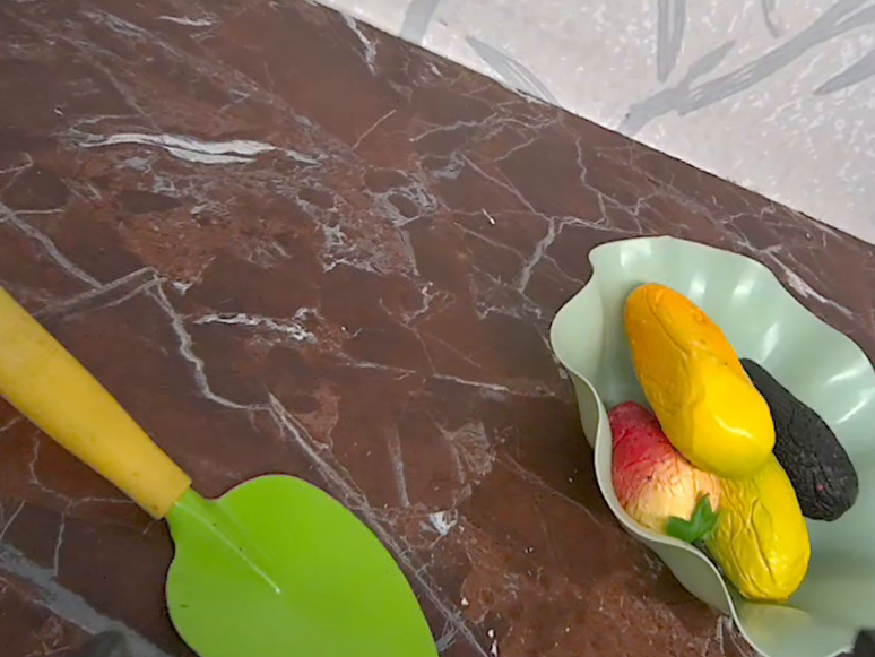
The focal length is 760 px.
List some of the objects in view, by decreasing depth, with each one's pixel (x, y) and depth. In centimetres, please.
black avocado: [824, 480]; 39.7 cm
yellow mango: [759, 542]; 36.4 cm
yellow mango: [691, 377]; 34.4 cm

